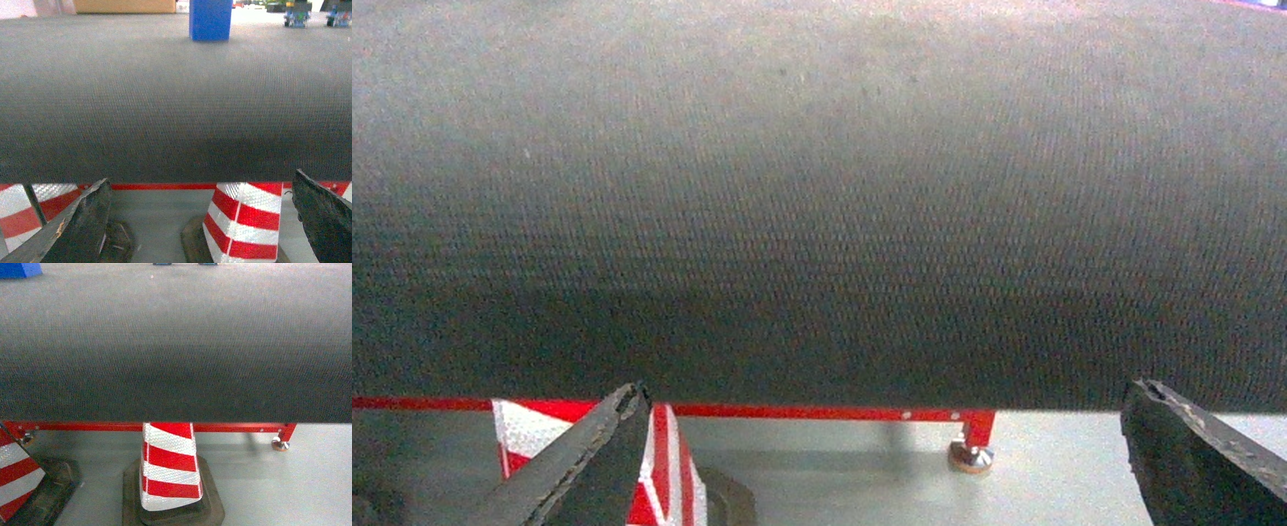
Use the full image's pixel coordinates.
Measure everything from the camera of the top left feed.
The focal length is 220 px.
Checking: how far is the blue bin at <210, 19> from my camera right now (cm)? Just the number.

26.1

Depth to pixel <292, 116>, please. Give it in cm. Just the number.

14.1

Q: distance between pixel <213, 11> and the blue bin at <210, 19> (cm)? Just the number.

0.9

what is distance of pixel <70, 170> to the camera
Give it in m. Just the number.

0.149

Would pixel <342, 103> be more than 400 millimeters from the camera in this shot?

no

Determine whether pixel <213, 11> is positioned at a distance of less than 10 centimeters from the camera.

no

